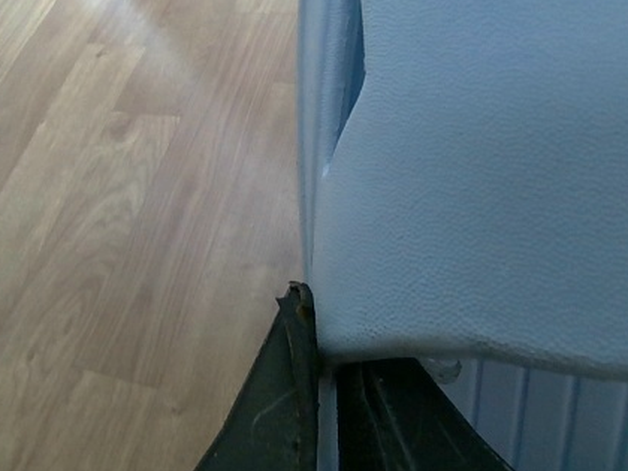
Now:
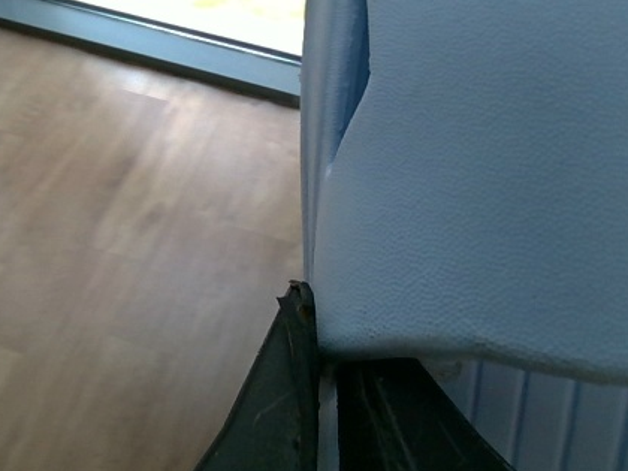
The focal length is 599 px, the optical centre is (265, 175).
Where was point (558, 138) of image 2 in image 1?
moved
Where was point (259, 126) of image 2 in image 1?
hidden
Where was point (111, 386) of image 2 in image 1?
hidden
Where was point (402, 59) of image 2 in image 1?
moved
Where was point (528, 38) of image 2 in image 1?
moved
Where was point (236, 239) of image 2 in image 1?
hidden
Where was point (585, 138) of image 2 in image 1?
moved
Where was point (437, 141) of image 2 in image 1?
moved
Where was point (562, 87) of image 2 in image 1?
moved
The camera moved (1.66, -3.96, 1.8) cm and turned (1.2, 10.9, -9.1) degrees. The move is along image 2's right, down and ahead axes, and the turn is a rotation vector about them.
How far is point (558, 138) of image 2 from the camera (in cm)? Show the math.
Same point in image 1: it moved, so can't triangulate
Depth ≈ 7.0 cm
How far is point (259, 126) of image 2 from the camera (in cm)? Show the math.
Same point in image 1: hidden, so can't triangulate
Depth ≈ 108.2 cm
